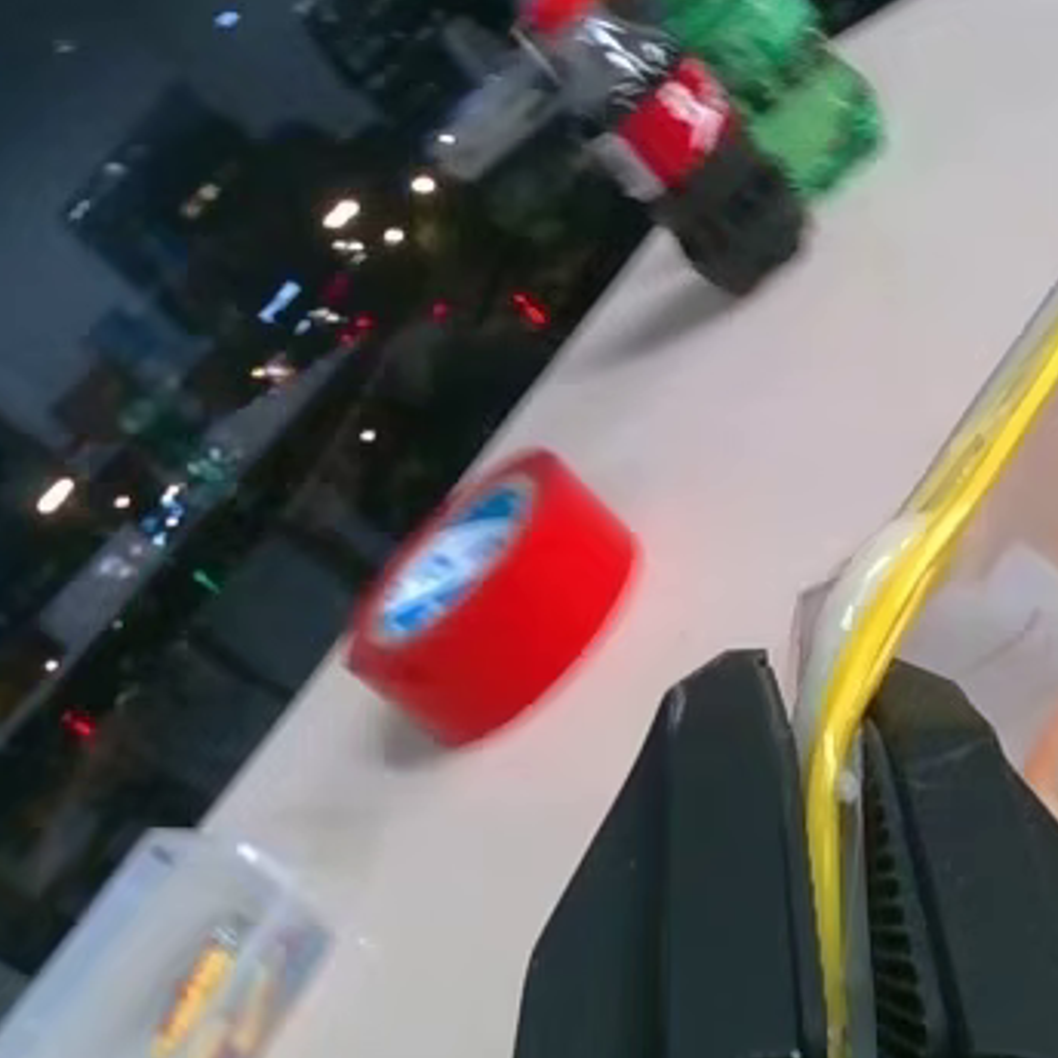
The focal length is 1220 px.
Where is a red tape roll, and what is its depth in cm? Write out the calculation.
Location: (499, 595)
Opposite edges: (397, 703), (592, 493)
Size in the image = sqrt((592 - 397)**2 + (703 - 493)**2) = 287 px
Actual size ~ 9.9 cm
Depth = focal length * actual size / size in the image = 1220 * 9.9 / 287 = 42.1 cm
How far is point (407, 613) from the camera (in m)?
0.427
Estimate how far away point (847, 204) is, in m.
0.517
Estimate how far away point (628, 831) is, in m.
0.074
